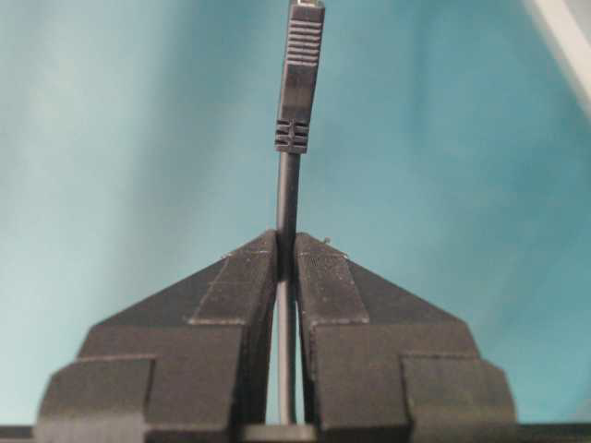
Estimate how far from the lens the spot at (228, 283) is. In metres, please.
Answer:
About 0.108 m
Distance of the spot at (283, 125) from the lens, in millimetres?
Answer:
About 150 mm
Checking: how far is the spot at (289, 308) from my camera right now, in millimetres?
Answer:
About 160 mm
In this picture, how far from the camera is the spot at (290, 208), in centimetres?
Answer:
About 15.7 cm
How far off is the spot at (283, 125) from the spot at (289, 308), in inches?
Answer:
About 1.9 in
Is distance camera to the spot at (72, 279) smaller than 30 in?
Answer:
Yes
